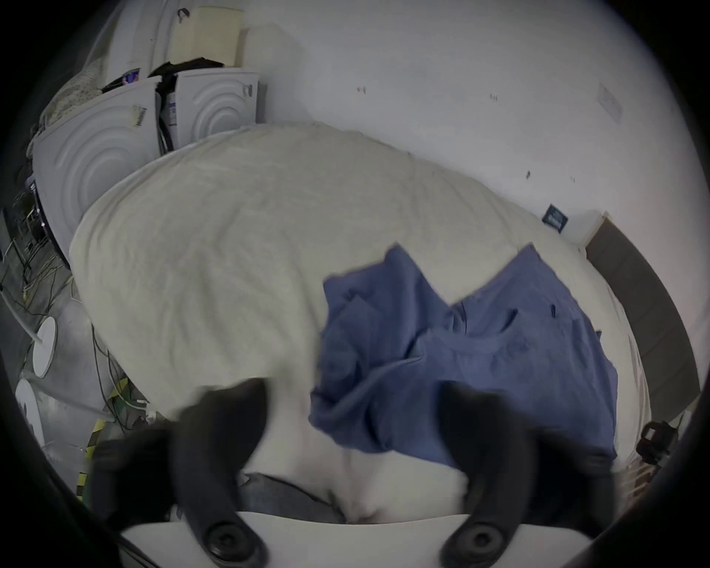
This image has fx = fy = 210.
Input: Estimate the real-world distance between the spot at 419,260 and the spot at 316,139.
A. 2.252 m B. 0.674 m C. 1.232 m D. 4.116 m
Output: B
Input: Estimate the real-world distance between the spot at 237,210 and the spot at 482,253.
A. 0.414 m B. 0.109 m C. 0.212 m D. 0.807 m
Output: A
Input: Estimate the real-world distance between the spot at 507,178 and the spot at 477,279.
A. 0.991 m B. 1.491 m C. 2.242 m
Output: A
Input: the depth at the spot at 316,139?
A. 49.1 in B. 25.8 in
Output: B
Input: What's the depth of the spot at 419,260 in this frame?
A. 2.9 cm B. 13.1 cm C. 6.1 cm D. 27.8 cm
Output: D
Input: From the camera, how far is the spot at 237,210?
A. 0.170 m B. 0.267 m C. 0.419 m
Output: B
